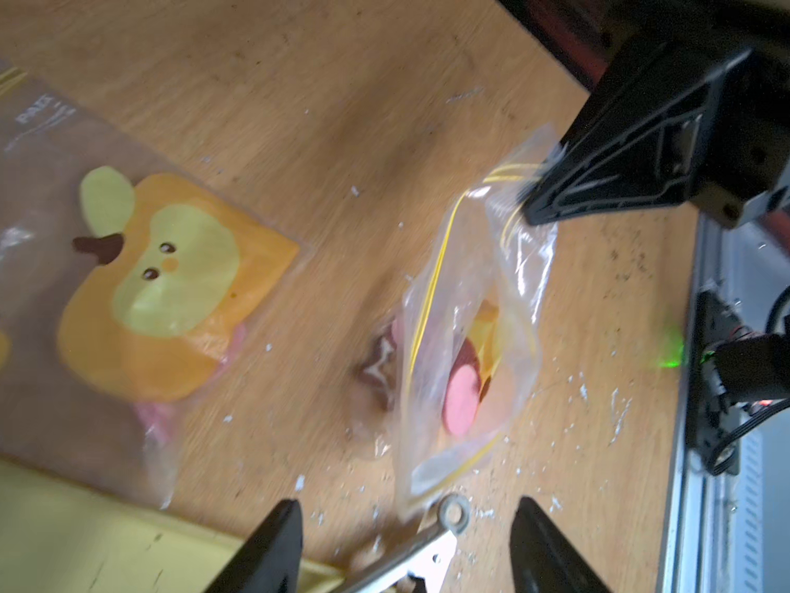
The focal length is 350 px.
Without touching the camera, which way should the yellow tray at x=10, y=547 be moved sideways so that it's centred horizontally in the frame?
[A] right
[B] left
A
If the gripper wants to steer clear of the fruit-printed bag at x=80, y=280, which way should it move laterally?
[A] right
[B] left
A
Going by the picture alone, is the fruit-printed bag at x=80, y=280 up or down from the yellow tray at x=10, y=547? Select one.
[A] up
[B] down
A
